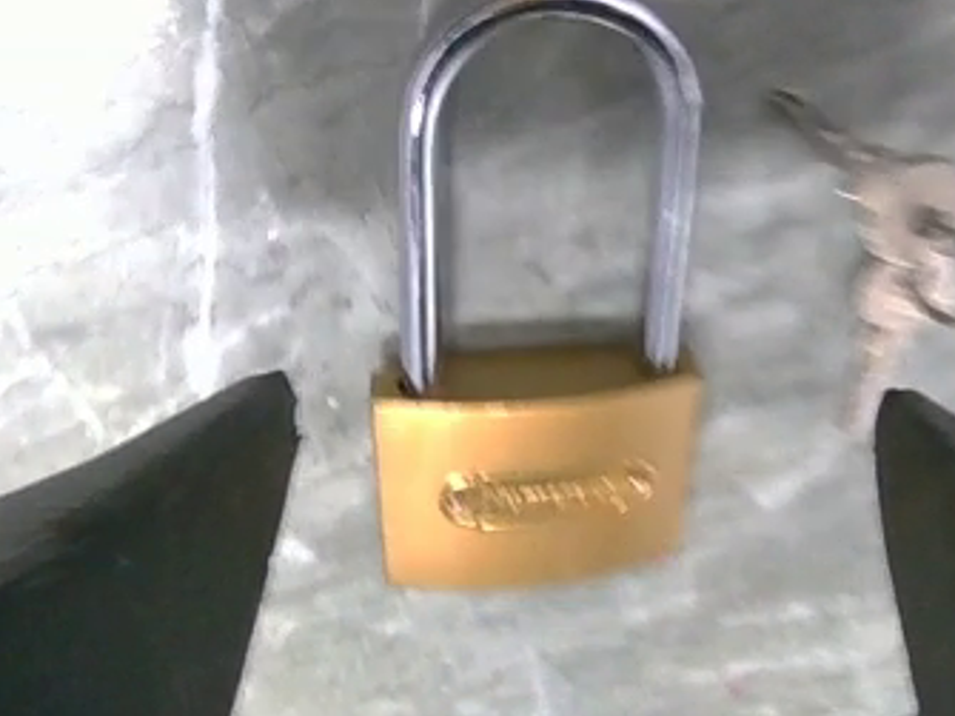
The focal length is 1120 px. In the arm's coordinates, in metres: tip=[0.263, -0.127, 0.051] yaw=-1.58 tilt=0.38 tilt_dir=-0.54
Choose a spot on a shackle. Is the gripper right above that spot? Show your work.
Shackle: pixel (597, 7)
Going straight down, the gripper lands at: (542, 236)
Offset right in the picture ≈ 0.010 m
Offset up in the picture ≈ 0.039 m
Picture right, in the arm's axes = (cos(yaw), sin(yaw)) = (cos(-1.58), sin(-1.58)) = (-0.009, -1.000)
Picture up, in the arm's axes = (-sin(yaw), cos(yaw)) = (1.000, -0.009)
Move = offset right × picture right + offset up × picture up = 0.010 × (-0.009, -1.000) + 0.039 × (1.000, -0.009) = (0.039, -0.010) m
Goal = tip + move = (0.263, -0.127) + (0.039, -0.010) = (0.302, -0.137) m
Length of the move = √(0.039² + (-0.010)²) = 0.040 m
Lined up (within 0.02 m)? 0.040 ≥ 0.02, so no
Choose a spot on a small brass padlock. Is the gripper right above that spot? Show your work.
Small brass padlock: pixel (534, 463)
Going straight down, the gripper lands at: (542, 236)
Offset right in the picture ≈ -0.004 m
Offset up in the picture ≈ -0.037 m
Picture right, in the arm's axes = (cos(yaw), sin(yaw)) = (cos(-1.58), sin(-1.58)) = (-0.009, -1.000)
Picture up, in the arm's axes = (-sin(yaw), cos(yaw)) = (1.000, -0.009)
Move = offset right × picture right + offset up × picture up = -0.004 × (-0.009, -1.000) + (-0.037) × (1.000, -0.009) = (-0.037, 0.004) m
Goal = tip + move = (0.263, -0.127) + (-0.037, 0.004) = (0.226, -0.123) m
Length of the move = √((-0.037)² + 0.004²) = 0.037 m
Lined up (within 0.02 m)? 0.037 ≥ 0.02, so no
